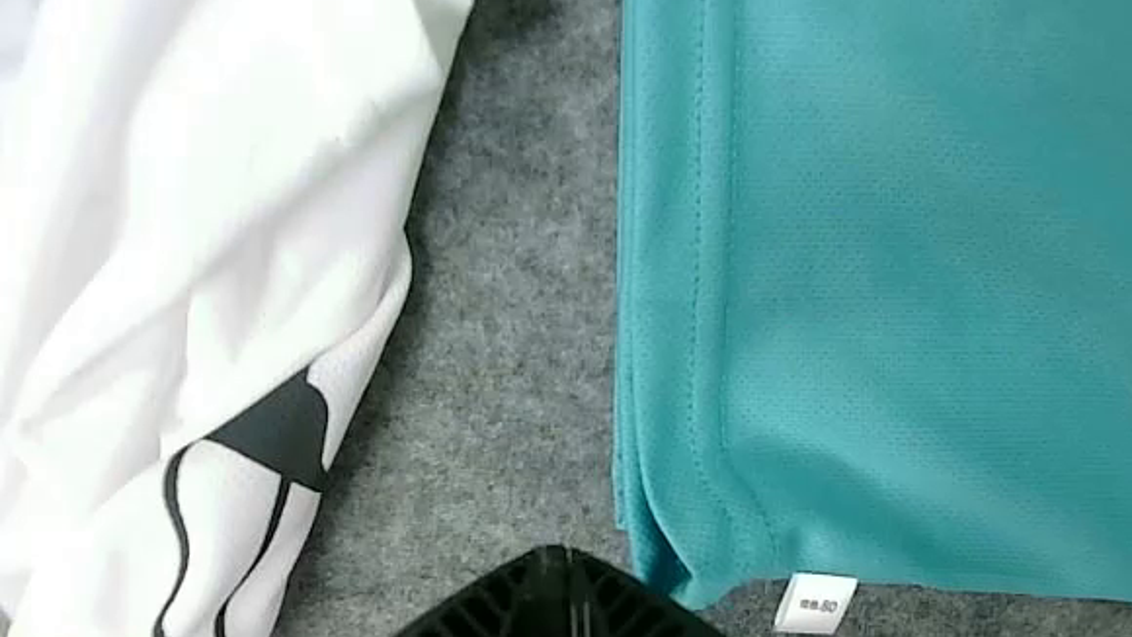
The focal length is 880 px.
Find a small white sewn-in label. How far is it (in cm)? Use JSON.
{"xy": [818, 604], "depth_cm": 19.6}
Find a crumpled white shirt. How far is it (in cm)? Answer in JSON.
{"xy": [176, 262], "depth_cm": 14.1}
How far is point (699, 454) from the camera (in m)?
0.176
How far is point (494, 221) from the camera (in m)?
0.172
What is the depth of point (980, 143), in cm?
16.5
